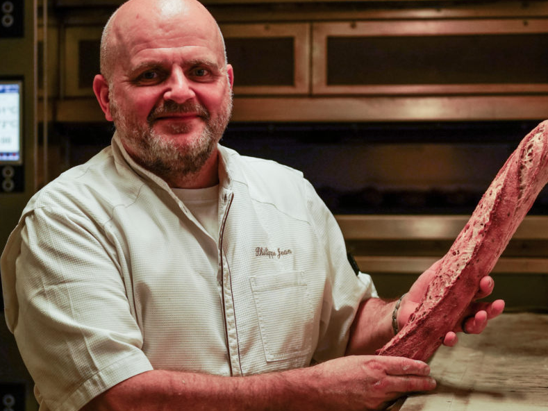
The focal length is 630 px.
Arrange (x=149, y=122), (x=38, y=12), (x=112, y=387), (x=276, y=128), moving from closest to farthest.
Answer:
(x=112, y=387), (x=149, y=122), (x=38, y=12), (x=276, y=128)

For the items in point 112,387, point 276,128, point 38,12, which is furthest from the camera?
point 276,128

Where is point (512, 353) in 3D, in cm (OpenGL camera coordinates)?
(49, -31, -132)

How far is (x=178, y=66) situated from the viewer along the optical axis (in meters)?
1.17

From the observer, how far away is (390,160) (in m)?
2.70

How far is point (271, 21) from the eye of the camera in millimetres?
2309

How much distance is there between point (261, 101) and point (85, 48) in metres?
0.71

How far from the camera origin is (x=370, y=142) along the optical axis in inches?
104

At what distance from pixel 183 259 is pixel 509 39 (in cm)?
165

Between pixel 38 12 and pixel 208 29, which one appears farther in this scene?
pixel 38 12

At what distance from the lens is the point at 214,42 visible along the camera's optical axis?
1.22 meters

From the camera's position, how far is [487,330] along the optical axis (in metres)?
1.56

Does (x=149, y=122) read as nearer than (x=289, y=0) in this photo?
Yes

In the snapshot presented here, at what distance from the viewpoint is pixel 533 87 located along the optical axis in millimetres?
2251

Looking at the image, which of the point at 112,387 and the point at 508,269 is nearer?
the point at 112,387

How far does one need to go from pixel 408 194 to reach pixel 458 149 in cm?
30

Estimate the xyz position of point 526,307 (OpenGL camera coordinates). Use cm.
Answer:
(85, -34, -216)

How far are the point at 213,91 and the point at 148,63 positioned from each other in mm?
133

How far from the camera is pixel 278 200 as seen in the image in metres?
1.37

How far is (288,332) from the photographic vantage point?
1236mm

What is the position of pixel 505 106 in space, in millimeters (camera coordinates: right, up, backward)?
(806, 344, -2219)

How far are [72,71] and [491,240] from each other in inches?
72.6

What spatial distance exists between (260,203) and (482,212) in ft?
1.57
